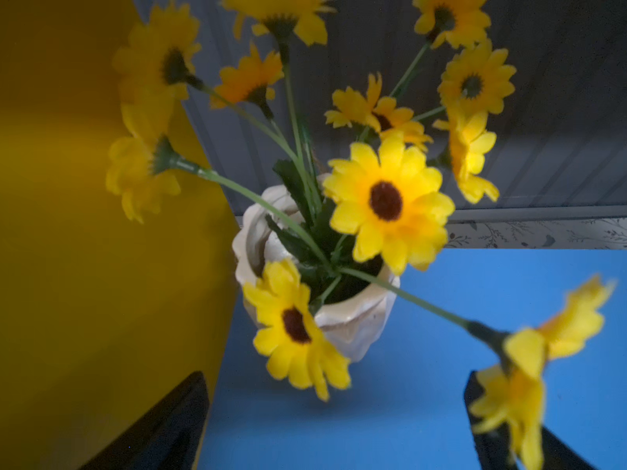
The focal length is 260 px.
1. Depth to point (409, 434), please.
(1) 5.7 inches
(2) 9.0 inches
(1) 5.7 inches
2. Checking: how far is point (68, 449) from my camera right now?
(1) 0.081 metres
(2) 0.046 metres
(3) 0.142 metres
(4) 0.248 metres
(1) 0.081 metres
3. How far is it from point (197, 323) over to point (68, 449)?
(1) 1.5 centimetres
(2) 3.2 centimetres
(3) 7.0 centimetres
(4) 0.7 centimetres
(3) 7.0 centimetres
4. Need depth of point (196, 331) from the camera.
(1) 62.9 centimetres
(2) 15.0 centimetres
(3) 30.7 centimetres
(2) 15.0 centimetres
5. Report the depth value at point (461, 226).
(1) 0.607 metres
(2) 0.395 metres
(2) 0.395 metres
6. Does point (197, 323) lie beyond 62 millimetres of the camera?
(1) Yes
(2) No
(1) Yes
